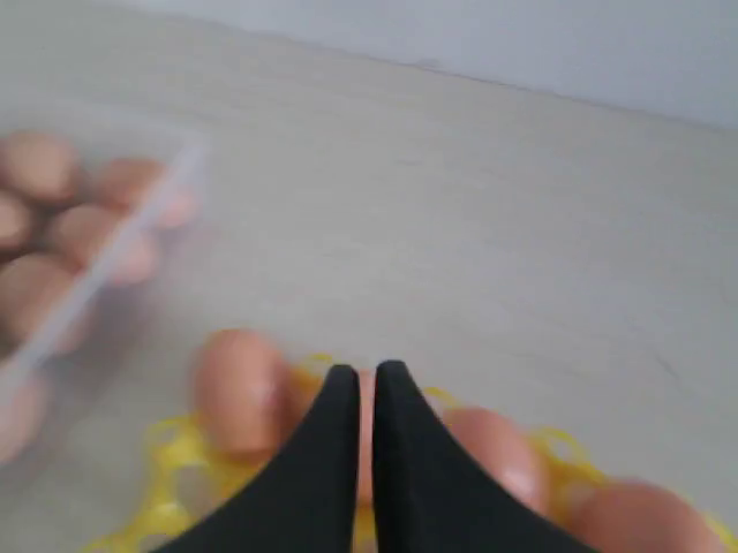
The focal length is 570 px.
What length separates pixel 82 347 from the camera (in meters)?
0.294

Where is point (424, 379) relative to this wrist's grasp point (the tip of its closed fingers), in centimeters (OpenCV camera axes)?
(3.0, 3.3, 17.0)

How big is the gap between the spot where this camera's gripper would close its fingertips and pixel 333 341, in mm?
186

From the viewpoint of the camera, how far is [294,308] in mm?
319

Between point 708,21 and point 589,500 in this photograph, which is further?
point 708,21

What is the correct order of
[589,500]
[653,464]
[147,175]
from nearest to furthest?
[589,500], [653,464], [147,175]

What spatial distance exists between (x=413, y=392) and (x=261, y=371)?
0.131 m

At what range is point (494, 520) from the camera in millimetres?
66

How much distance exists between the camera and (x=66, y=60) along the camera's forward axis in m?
0.496

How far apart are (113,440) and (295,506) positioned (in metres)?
0.237

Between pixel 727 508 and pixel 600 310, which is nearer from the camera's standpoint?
pixel 727 508

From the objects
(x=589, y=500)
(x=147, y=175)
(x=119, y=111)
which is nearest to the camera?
(x=589, y=500)

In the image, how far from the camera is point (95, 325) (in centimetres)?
30.0

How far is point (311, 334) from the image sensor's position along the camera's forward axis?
30.8cm

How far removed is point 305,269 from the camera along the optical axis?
33.8cm

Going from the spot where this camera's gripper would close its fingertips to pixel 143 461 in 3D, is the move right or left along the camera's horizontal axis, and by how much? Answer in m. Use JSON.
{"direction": "left", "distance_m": 0.102}

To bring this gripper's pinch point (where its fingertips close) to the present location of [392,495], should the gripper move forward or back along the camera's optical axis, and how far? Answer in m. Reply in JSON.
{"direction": "back", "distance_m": 0.039}

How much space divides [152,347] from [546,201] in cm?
25.5

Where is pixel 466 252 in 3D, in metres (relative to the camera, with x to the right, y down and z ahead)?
(0.060, 0.000, 0.345)

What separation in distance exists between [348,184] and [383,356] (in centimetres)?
13.5

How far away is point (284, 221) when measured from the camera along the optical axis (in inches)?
14.31

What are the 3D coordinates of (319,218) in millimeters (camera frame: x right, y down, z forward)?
(-31, -22, 365)

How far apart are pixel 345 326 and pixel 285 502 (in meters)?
0.242

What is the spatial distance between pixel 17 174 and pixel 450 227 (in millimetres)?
254

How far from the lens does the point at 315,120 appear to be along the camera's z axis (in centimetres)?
43.5

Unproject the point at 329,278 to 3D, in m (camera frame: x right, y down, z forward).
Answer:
(-0.022, 0.015, 0.333)
